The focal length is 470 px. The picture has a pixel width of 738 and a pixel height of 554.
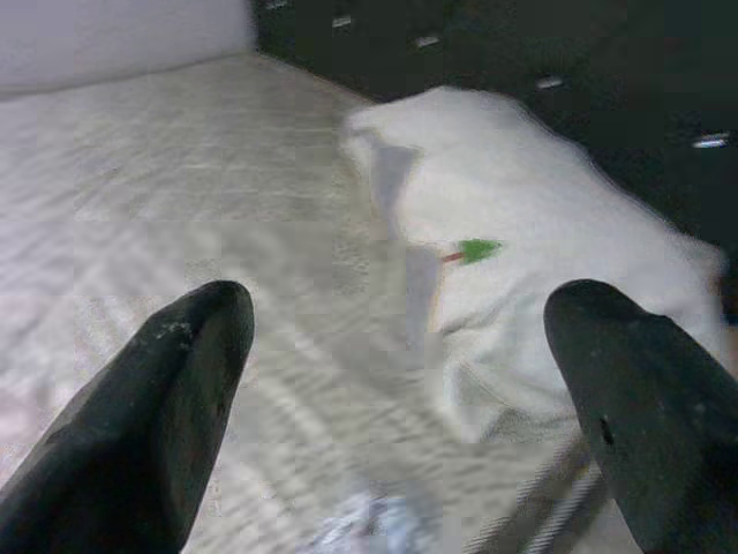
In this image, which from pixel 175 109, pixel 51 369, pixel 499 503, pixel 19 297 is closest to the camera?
pixel 499 503

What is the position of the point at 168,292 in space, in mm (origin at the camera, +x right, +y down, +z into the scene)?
(-263, 19, 607)

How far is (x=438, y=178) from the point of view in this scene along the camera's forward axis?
0.584 m

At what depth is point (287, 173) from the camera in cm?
85.3

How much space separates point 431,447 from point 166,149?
2.496 feet

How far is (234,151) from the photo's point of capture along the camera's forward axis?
909mm

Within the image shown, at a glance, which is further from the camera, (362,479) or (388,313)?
(388,313)

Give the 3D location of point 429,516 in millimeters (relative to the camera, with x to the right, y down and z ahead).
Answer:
(50, 207, 408)

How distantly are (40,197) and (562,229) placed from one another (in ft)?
2.596

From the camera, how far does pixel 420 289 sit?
1.720ft

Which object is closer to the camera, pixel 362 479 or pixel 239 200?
pixel 362 479

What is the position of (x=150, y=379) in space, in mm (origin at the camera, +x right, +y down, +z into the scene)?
(-30, 14, 63)

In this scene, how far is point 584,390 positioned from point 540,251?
42.7cm

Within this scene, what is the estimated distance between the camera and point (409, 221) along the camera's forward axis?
1.890 feet

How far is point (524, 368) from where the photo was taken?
463mm

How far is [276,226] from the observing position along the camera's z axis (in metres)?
0.729

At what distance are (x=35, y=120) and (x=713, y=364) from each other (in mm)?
1225

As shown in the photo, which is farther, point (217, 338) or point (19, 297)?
point (19, 297)

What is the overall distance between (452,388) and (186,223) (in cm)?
48.8

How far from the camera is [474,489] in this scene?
1.402ft

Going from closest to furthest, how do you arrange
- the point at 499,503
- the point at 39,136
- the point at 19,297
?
1. the point at 499,503
2. the point at 19,297
3. the point at 39,136

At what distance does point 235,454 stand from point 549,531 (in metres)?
0.300

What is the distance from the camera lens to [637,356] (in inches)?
2.69
